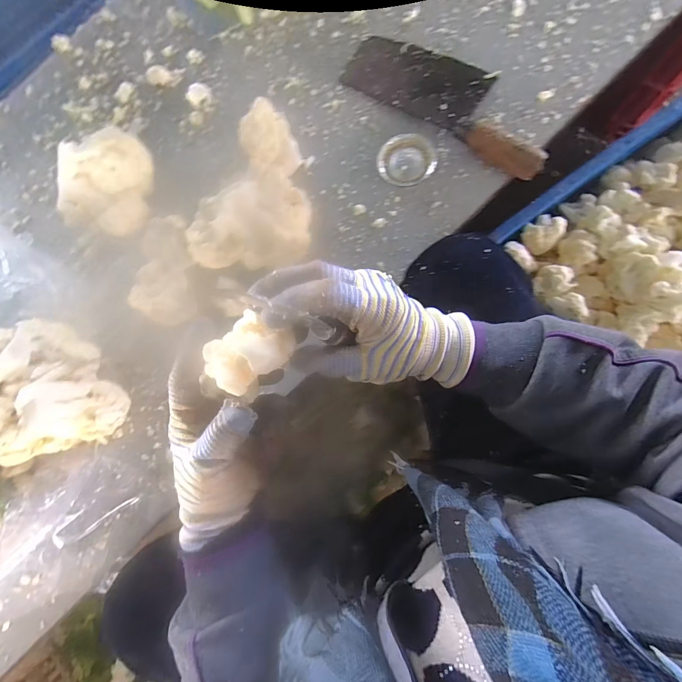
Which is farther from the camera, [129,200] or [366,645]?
[129,200]

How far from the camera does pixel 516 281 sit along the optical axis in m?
0.355

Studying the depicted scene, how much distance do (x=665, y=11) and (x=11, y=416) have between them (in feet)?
2.653

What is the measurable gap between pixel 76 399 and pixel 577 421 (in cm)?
44.3

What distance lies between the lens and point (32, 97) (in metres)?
0.484

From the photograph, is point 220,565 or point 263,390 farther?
point 263,390

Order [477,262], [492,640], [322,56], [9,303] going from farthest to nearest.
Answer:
[322,56] → [9,303] → [477,262] → [492,640]

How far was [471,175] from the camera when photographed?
40.8cm

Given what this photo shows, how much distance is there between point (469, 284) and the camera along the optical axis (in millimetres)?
329

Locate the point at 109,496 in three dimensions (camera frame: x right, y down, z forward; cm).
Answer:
(-26.4, 17.7, 39.3)

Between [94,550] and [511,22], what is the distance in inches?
30.84

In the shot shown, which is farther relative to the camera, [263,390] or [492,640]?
[263,390]

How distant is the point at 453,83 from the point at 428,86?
0.029 m

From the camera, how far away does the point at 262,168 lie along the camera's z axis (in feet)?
1.248

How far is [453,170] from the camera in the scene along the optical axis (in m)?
0.412

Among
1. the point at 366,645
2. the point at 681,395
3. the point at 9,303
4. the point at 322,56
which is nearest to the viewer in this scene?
the point at 366,645

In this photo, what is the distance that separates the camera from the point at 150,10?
48.6cm

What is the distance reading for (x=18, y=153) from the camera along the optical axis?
472mm

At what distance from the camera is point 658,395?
228 millimetres

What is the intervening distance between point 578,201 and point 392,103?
0.864 feet

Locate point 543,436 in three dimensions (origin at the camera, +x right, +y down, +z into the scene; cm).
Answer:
(15.1, 7.2, 26.4)

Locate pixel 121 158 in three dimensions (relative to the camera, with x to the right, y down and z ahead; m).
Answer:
(-0.241, -0.201, 0.387)

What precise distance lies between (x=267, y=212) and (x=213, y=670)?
0.378 m
